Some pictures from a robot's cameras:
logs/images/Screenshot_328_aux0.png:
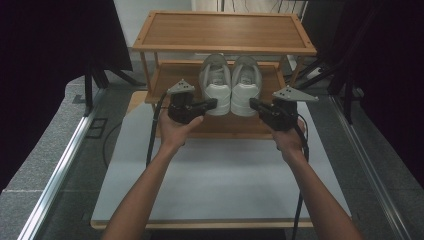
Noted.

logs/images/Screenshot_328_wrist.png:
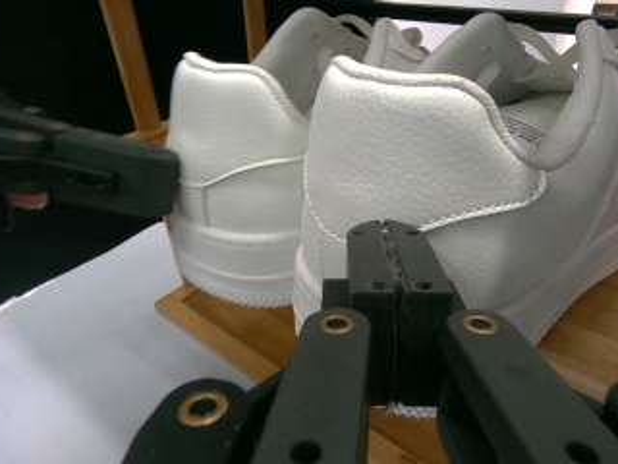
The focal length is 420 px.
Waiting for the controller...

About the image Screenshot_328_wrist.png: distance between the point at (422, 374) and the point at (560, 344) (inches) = 5
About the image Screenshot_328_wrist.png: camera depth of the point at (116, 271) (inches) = 21
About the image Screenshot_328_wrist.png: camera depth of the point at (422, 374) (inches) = 3
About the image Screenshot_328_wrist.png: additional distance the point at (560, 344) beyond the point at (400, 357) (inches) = 3
